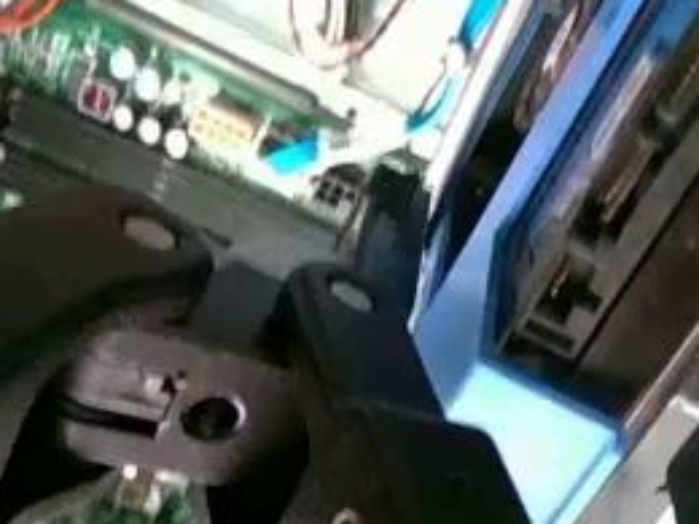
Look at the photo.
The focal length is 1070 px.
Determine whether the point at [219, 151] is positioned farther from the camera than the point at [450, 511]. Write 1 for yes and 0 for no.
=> 1
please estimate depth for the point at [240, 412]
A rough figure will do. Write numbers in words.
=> four inches
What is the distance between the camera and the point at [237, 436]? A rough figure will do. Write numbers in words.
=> four inches
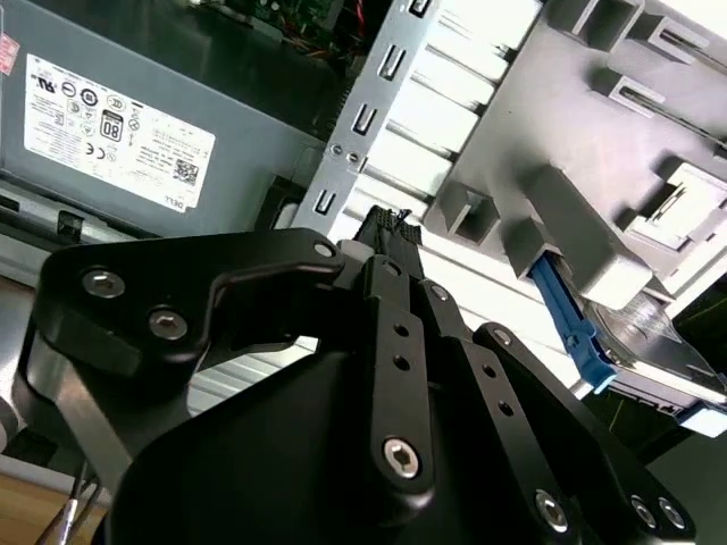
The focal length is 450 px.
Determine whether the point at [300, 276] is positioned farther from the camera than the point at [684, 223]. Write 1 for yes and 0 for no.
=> 0
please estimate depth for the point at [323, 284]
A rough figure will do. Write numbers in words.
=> four inches
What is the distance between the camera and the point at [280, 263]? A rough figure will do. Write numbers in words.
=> four inches
